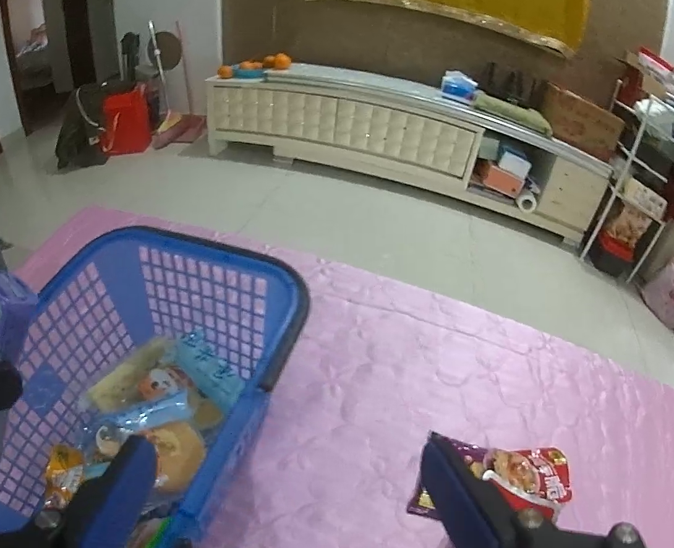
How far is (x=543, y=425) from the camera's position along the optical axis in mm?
302

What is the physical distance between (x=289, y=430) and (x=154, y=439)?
11.3cm

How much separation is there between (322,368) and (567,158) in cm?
136.2

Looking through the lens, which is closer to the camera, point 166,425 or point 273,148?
point 166,425

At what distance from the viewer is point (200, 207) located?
1.251m

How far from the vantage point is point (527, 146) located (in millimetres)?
1313

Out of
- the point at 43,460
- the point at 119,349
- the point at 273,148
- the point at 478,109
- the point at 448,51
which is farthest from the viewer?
the point at 273,148

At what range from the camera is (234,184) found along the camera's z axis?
1.375 metres

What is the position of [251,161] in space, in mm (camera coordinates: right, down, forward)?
(-345, -488, 1532)

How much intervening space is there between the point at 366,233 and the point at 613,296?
40.53 inches

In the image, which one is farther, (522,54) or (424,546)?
(522,54)

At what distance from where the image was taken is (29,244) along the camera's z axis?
1042mm

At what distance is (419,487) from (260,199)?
1.195 meters

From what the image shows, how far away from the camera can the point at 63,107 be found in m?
2.313

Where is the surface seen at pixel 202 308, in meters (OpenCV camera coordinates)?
(-0.098, 0.024, 0.262)

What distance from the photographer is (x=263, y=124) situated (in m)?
1.423

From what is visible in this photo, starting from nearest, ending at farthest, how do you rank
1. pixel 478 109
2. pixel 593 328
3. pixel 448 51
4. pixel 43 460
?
pixel 43 460, pixel 593 328, pixel 478 109, pixel 448 51

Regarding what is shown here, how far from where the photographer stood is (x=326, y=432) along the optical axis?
274 mm

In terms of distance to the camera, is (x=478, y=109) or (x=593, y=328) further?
(x=478, y=109)

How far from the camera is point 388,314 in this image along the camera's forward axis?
0.378 metres

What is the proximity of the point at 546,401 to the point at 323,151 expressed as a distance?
1.299 metres

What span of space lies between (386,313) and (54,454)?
1.067 ft

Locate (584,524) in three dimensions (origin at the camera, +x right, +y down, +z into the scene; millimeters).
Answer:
(232, 203, 226)
